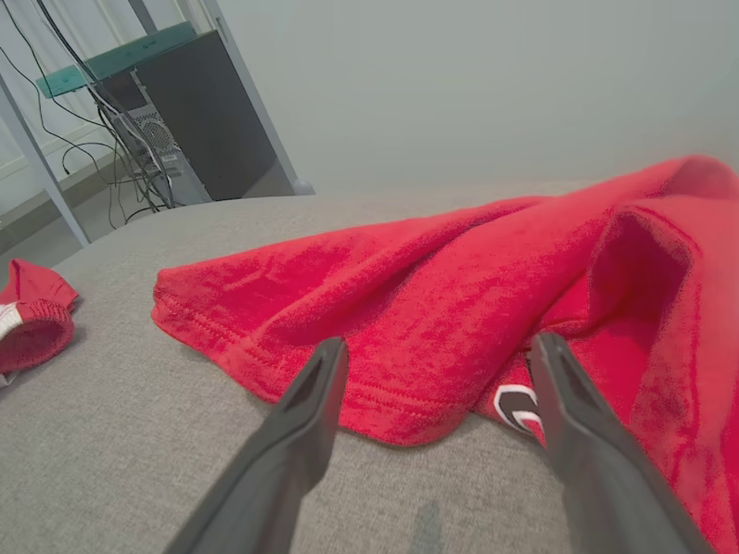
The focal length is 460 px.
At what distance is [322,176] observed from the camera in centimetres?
72.3

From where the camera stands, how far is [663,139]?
0.474 metres

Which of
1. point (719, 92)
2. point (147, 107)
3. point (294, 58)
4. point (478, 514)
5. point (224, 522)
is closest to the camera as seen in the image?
point (224, 522)

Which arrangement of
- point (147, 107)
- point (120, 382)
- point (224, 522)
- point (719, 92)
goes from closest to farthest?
point (224, 522) → point (120, 382) → point (719, 92) → point (147, 107)

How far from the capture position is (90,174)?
165.3cm

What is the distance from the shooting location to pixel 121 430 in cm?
23.3

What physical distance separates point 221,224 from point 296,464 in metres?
0.371

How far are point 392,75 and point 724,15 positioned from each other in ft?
1.184

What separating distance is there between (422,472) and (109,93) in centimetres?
108.2

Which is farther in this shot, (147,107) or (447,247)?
(147,107)

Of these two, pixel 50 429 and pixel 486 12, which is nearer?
pixel 50 429

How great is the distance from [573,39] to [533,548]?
1.635ft

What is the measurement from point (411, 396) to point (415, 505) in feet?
0.114

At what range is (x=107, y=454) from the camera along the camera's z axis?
0.730ft

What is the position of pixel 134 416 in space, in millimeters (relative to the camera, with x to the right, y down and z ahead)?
(-113, 68, 239)

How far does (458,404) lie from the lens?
15.7cm

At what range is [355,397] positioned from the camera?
0.176 m

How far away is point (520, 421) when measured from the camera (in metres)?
0.147

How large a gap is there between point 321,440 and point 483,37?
20.85 inches

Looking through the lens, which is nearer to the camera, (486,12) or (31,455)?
(31,455)

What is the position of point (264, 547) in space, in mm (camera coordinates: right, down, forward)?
(-15, 38, 67)

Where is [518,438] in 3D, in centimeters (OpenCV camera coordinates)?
(5.2, 5.6, 15.3)

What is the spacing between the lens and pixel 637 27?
421 millimetres
